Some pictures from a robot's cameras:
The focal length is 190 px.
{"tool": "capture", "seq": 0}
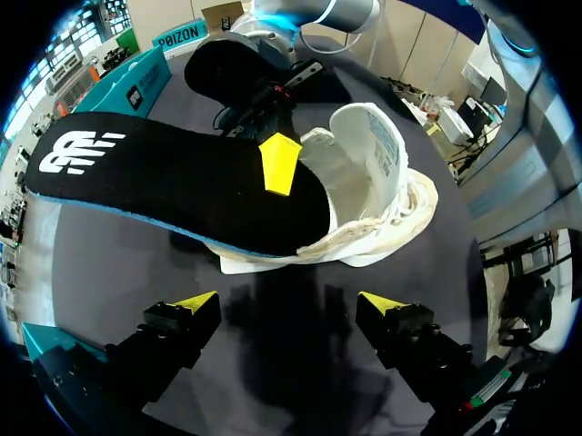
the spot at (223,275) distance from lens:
8.2 in.
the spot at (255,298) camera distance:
7.9 in.
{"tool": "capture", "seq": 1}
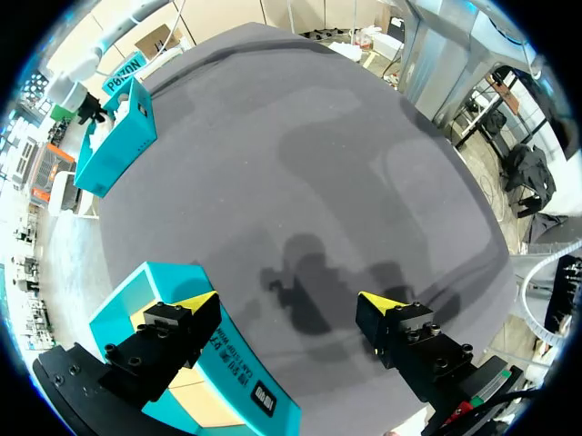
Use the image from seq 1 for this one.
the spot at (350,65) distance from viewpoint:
16.5 in.
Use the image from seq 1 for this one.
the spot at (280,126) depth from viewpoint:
15.0 in.
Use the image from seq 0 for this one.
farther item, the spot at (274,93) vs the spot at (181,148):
The spot at (274,93).
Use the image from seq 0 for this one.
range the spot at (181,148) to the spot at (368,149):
5.1 in.
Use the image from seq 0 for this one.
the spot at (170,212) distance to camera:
3.1 in.
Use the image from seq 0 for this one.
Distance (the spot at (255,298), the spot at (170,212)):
6.0 in.
